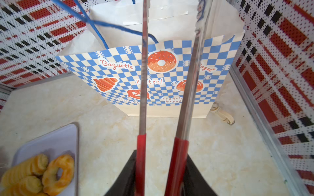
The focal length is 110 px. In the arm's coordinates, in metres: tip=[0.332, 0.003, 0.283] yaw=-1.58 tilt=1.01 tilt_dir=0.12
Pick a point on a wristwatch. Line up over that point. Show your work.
Wristwatch: at (222, 115)
Where the gripper would land: (158, 158)
Error right in the picture ≈ 0.155 m
Error up in the picture ≈ 0.118 m
Picture right, in the arm's axes = (cos(yaw), sin(yaw)) = (cos(-1.58), sin(-1.58)) = (-0.009, -1.000)
Picture up, in the arm's axes = (-sin(yaw), cos(yaw)) = (1.000, -0.009)
Move = error right × picture right + error up × picture up = 0.155 × (-0.009, -1.000) + 0.118 × (1.000, -0.009) = (0.117, -0.156) m
Goal = tip + move = (0.332, 0.003) + (0.117, -0.156) = (0.449, -0.153) m
Distance to move = √(0.117² + (-0.156)²) = 0.195 m
Already lined up (within 0.02 m)? 0.195 ≥ 0.02, so no
